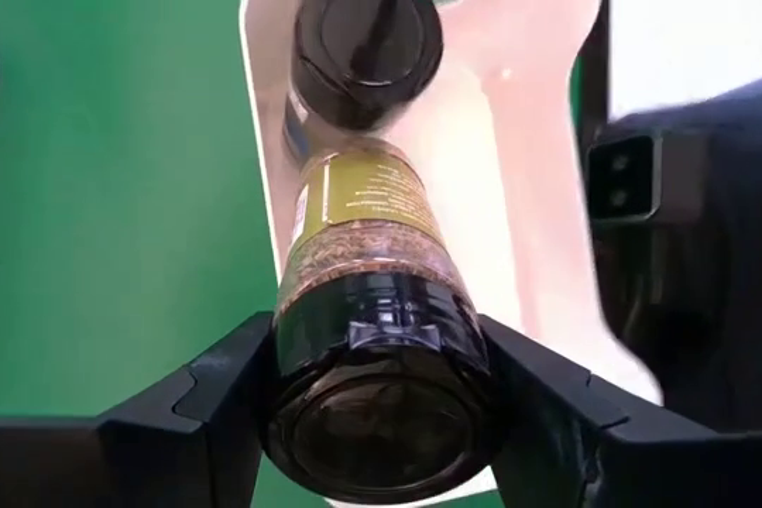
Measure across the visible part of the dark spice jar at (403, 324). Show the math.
Actual size ≈ 3.9 cm
Edges: (275, 312), (478, 332)
Size in the image = sqrt((478 - 275)^2 + (332 - 312)^2) = 204 px
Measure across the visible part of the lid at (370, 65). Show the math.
Actual size ≈ 4.1 cm
Edges: (292, 65), (438, 65)
Size in the image = 438 - 292 = 146 px
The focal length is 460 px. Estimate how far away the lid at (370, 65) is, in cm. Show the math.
Distance from the camera = focal length * actual size / size in the image = 460 * 4.1 / 146 = 12.9 cm
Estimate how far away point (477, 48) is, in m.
0.25
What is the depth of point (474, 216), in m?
0.25
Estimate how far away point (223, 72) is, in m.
0.23
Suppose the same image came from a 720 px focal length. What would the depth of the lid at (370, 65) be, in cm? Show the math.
Distance from the camera = focal length * actual size / size in the image = 720 * 4.1 / 146 = 20.2 cm
